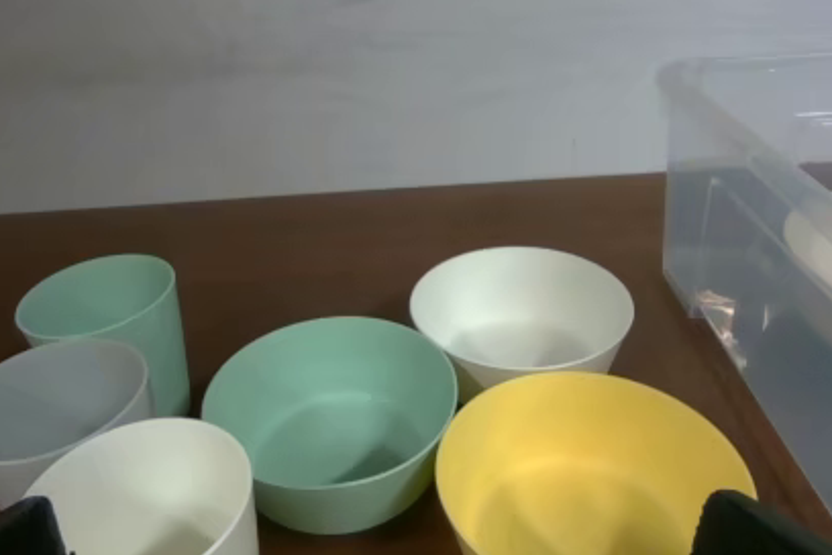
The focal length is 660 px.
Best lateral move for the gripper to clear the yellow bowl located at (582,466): left.
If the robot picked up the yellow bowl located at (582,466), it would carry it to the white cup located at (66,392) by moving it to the left in the frame.
